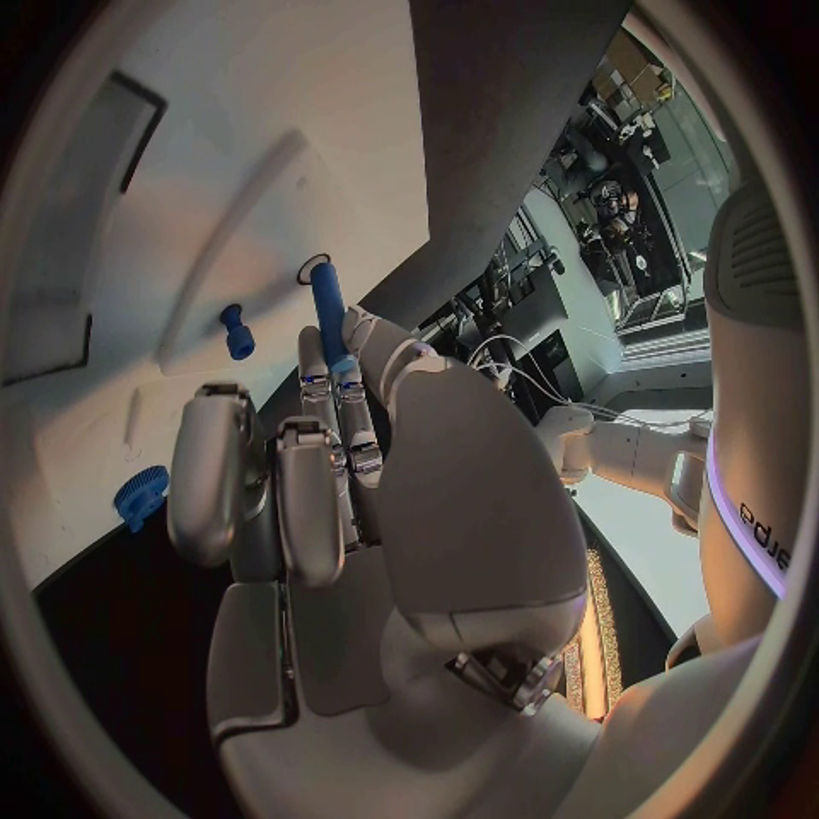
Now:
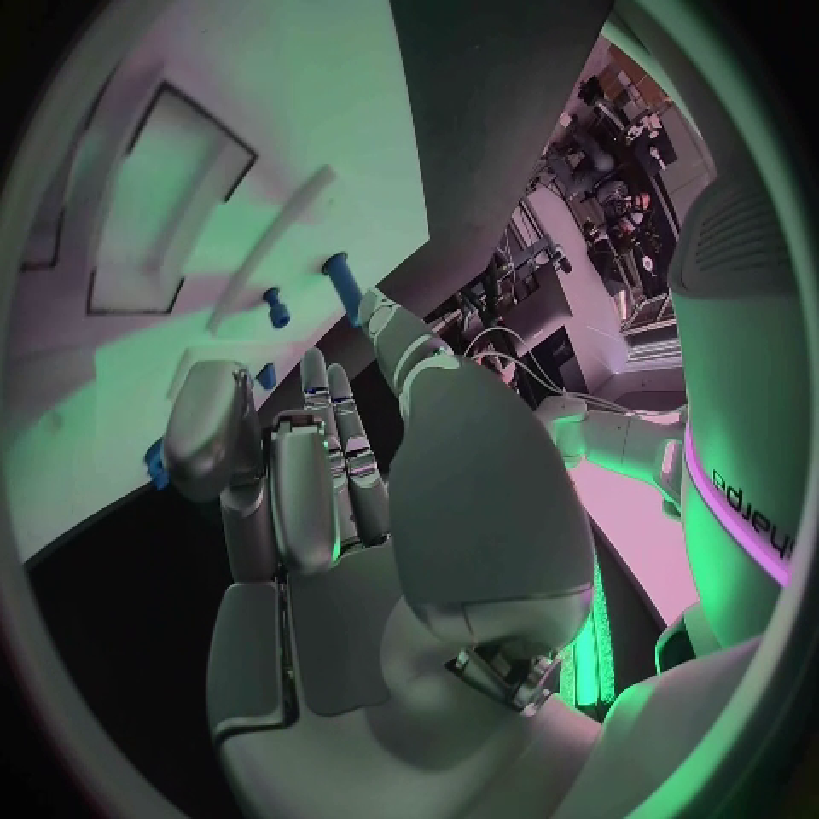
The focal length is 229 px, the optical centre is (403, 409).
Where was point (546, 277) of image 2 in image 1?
[541, 279]
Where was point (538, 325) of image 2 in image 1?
[534, 328]
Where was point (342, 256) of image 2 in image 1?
[324, 259]
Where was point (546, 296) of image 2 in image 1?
[542, 298]
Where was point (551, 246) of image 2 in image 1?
[547, 248]
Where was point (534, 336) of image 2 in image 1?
[530, 340]
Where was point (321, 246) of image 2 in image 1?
[296, 247]
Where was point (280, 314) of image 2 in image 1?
[241, 341]
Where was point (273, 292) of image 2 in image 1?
[233, 311]
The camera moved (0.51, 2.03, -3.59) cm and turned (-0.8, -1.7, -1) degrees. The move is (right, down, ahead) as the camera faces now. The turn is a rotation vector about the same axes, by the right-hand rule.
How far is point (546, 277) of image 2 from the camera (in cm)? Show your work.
In image 1: (541, 279)
Lens distortion: too large to triangulate
Estimated depth: about 119.9 cm
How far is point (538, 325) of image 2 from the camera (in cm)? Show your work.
In image 1: (534, 328)
Lens distortion: too large to triangulate
Estimated depth: about 129.7 cm
